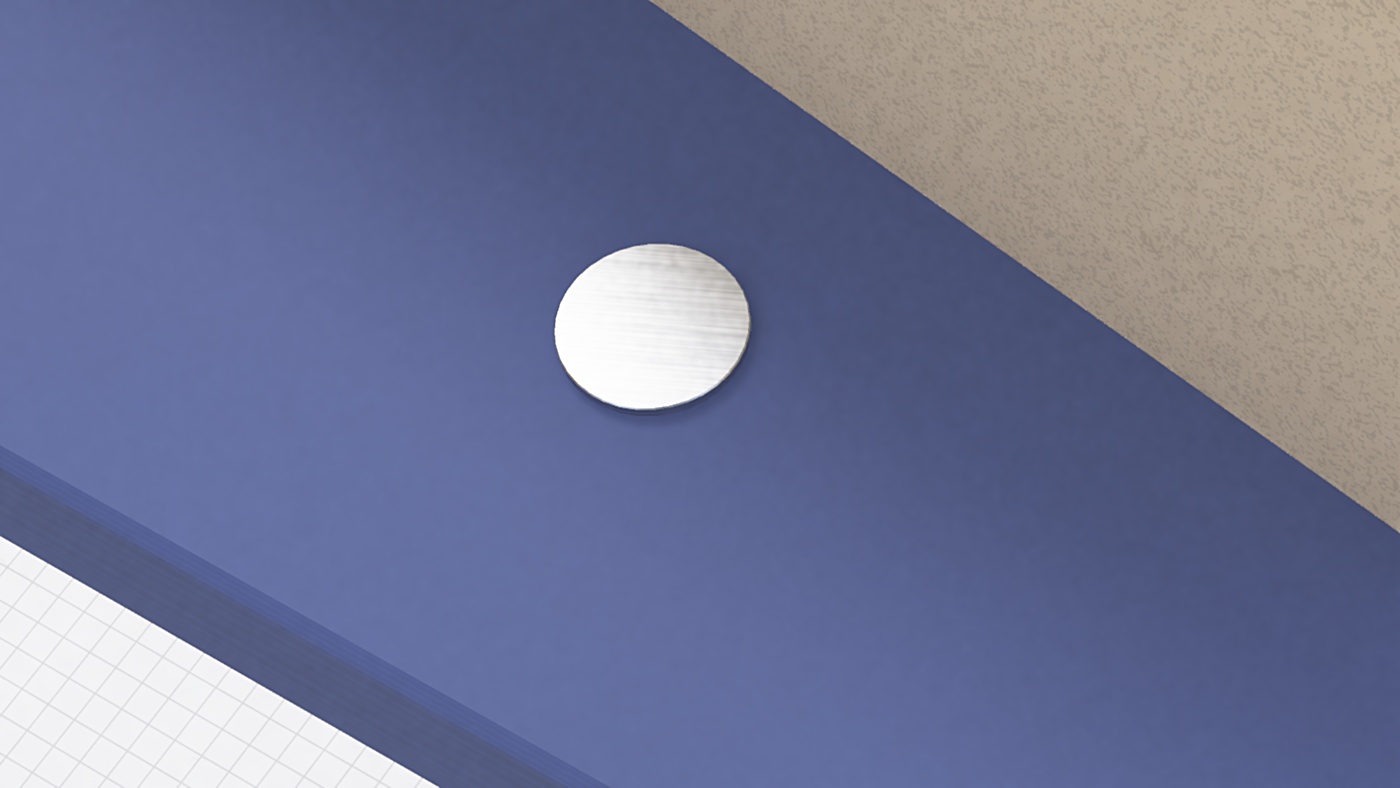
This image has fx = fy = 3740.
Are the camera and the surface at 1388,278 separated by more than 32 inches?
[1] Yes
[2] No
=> 2
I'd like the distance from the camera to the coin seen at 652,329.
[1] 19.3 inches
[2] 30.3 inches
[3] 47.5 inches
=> 1
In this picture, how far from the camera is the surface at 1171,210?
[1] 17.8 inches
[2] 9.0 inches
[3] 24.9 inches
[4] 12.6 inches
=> 1
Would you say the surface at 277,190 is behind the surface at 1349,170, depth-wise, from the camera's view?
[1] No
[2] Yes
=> 2
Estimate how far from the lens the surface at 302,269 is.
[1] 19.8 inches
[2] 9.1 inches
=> 1
